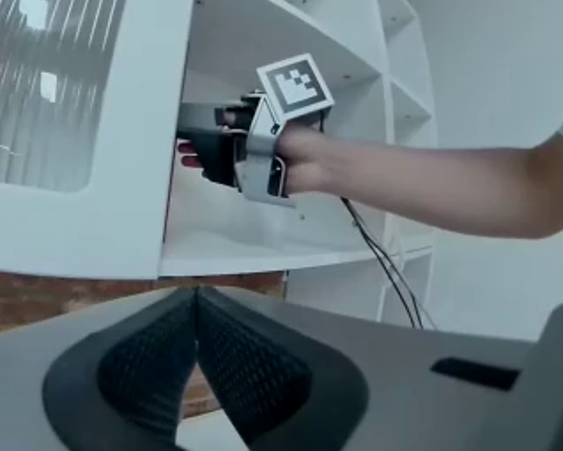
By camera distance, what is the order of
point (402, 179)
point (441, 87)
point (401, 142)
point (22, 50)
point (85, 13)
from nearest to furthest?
point (22, 50) → point (85, 13) → point (402, 179) → point (401, 142) → point (441, 87)

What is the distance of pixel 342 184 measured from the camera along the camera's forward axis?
0.295 m

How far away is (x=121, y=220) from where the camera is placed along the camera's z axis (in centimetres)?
16.6

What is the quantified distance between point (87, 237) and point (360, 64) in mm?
485

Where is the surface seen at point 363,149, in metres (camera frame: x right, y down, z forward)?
(0.089, -0.077, 0.283)

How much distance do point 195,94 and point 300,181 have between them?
30.5cm

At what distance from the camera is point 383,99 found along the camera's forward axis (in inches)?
18.26

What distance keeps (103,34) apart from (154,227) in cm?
16.1

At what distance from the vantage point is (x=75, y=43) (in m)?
0.126

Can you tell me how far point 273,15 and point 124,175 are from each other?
0.973ft

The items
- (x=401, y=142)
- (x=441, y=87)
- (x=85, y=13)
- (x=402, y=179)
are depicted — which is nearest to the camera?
(x=85, y=13)

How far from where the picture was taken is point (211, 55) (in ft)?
1.259

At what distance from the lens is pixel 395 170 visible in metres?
0.280

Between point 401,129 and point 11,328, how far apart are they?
1.002 metres

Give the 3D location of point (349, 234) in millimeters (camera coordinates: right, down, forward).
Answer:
(127, 18, 522)

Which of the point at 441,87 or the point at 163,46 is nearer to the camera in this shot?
the point at 163,46

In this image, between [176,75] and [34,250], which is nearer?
[34,250]

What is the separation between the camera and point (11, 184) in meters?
0.113

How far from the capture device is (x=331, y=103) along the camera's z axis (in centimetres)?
26.7

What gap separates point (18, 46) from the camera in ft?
0.324

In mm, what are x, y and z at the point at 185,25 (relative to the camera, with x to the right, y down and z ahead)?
(-74, -170, 176)

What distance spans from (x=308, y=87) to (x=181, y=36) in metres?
0.141

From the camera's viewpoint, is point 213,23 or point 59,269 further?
point 213,23
